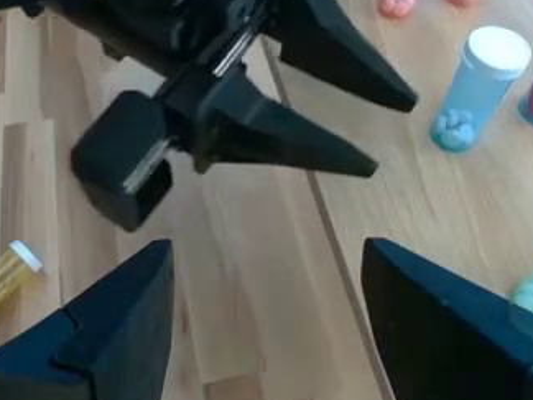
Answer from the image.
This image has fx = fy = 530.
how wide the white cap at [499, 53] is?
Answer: 0.026 meters
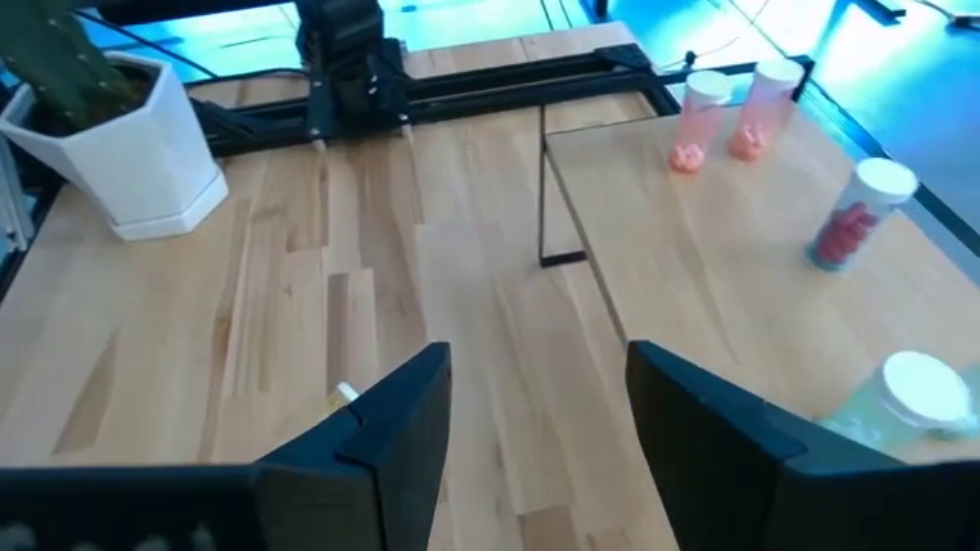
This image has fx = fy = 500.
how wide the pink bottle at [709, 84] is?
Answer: 0.024 meters
